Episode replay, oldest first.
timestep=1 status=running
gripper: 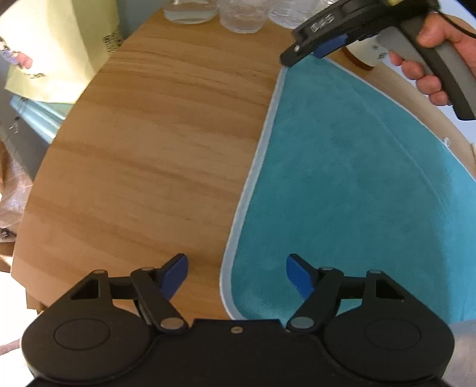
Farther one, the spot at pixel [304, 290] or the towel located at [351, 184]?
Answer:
the towel located at [351, 184]
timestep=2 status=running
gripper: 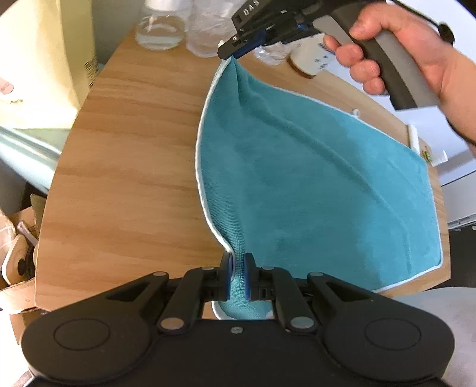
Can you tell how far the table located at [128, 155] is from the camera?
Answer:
21.1 cm
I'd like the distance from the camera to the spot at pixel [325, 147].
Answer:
31.0 cm
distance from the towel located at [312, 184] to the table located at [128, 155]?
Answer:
23.3 cm
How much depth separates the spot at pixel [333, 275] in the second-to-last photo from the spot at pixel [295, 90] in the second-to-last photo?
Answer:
13.1 cm
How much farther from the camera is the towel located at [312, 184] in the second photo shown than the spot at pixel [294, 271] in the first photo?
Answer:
16.5 cm
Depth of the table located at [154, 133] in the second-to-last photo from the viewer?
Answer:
18.2 cm
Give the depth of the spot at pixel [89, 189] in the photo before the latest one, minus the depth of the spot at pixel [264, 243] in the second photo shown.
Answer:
-7.5 cm
